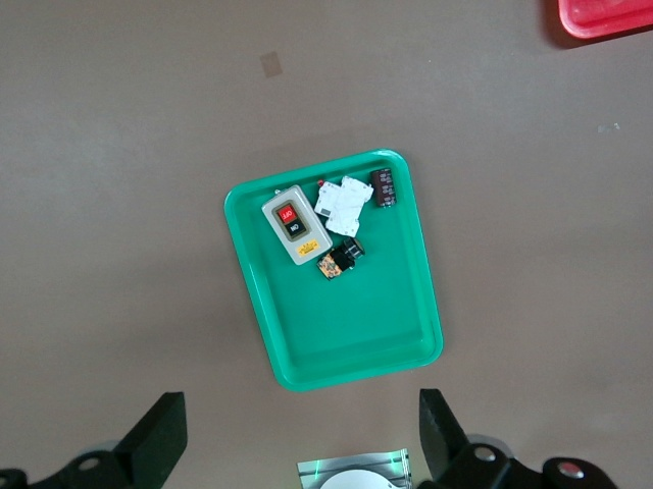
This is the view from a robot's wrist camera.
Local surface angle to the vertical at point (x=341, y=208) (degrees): 86
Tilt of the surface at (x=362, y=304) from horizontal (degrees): 0
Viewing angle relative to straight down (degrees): 13
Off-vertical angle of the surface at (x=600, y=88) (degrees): 90
